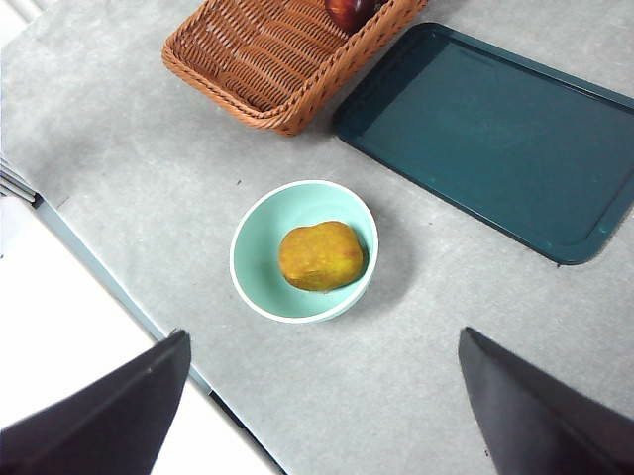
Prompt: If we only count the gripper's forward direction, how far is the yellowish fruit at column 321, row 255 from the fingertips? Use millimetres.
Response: 216 millimetres

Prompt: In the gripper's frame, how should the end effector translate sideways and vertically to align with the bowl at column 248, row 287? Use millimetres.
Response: left: 62 millimetres, down: 97 millimetres

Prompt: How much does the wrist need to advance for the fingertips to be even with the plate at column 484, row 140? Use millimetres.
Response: 304 millimetres

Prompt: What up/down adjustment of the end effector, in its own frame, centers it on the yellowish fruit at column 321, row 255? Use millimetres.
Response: down: 69 millimetres

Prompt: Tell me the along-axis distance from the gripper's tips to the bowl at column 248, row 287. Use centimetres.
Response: 21.6 centimetres

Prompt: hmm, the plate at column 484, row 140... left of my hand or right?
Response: right

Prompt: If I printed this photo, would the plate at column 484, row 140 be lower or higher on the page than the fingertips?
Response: higher

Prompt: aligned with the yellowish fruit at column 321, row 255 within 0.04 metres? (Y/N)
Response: N

